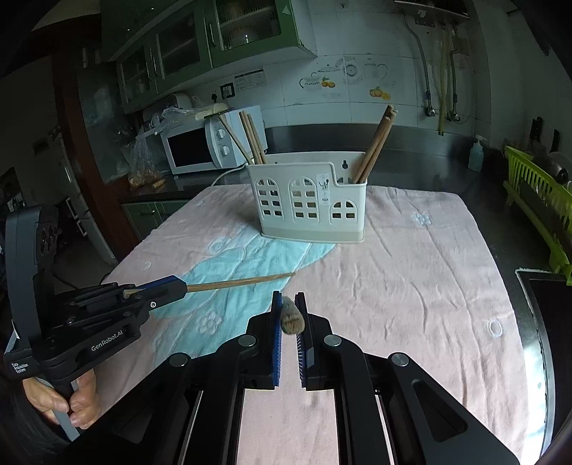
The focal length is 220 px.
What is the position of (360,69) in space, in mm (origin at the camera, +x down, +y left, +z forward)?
(-804, -349, 734)

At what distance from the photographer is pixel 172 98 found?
36.21 inches

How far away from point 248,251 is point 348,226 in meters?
0.18

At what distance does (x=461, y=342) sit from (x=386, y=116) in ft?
0.94

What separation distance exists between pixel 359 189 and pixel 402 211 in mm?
185

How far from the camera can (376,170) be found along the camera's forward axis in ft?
2.23

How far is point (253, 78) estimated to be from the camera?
0.91 meters

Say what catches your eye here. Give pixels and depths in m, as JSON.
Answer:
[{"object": "cream utensil holder", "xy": [309, 200], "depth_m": 0.345}]

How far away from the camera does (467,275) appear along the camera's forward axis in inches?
10.17

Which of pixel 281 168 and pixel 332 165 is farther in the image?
pixel 281 168

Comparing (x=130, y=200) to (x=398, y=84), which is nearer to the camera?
(x=398, y=84)

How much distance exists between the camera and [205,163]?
3.002 ft

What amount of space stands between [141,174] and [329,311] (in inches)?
49.94

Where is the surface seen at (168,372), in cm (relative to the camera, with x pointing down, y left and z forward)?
(4.4, 4.0, 5.8)

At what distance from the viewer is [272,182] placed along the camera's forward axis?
34.7cm

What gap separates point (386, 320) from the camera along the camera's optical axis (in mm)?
243

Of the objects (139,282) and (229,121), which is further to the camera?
(229,121)

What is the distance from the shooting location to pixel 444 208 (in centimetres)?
41.3
